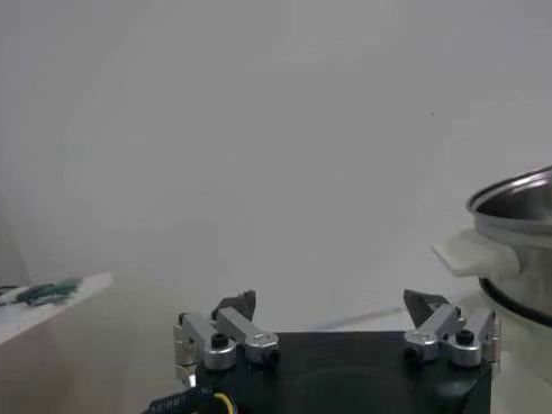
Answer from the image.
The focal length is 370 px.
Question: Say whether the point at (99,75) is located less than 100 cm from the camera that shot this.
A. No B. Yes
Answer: B

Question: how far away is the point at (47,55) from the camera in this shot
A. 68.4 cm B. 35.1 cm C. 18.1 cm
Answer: A

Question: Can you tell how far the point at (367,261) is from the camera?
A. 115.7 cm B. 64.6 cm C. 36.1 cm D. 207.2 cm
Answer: B

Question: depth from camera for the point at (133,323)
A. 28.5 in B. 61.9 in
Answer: A

